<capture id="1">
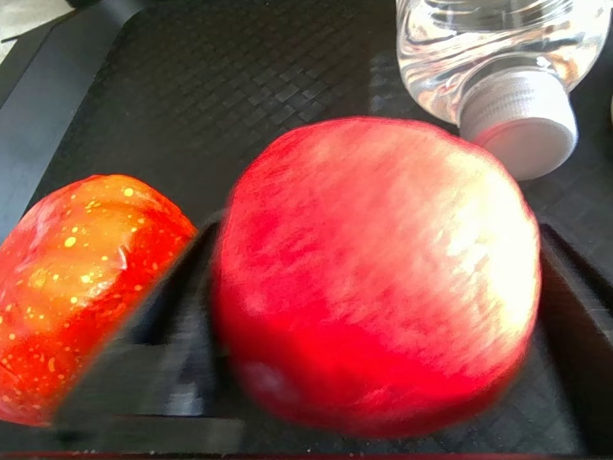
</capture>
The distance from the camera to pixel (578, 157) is 162 millimeters.
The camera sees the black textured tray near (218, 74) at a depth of 257 millimeters.
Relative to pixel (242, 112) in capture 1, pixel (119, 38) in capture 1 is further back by 68 millimeters.
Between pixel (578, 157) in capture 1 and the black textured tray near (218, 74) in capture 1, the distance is 196 millimeters.
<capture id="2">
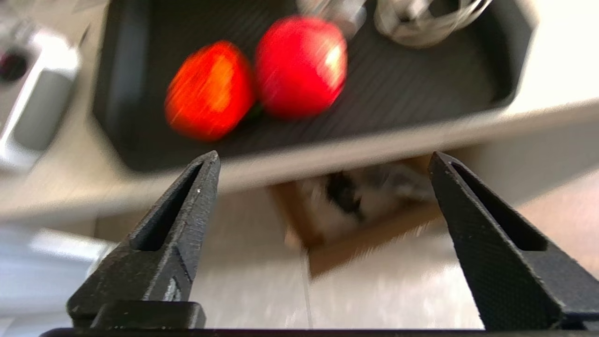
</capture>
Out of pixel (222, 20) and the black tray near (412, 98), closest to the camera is the black tray near (412, 98).
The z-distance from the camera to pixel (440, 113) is 299 millimeters.
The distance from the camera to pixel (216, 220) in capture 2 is 1208 millimeters.
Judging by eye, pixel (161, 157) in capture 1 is 236 millimeters from the camera.
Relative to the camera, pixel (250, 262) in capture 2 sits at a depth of 1136 millimeters.
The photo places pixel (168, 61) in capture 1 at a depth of 276 millimeters.
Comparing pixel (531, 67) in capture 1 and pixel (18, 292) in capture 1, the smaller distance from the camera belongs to pixel (18, 292) in capture 1.
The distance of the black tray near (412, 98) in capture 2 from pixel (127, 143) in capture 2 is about 306 millimeters.
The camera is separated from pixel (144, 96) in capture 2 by 366 millimeters.
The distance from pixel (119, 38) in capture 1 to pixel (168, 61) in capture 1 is 56 millimeters.
